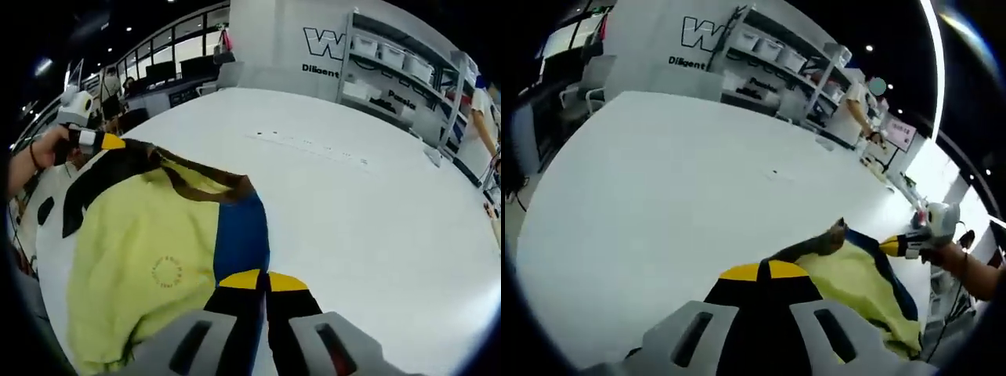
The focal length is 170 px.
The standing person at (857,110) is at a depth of 1.14 m.
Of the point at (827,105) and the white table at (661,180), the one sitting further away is the point at (827,105).
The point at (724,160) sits 0.32 m from the camera.
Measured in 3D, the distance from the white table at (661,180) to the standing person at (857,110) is 1.52 m.
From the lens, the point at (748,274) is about 0.09 m away.
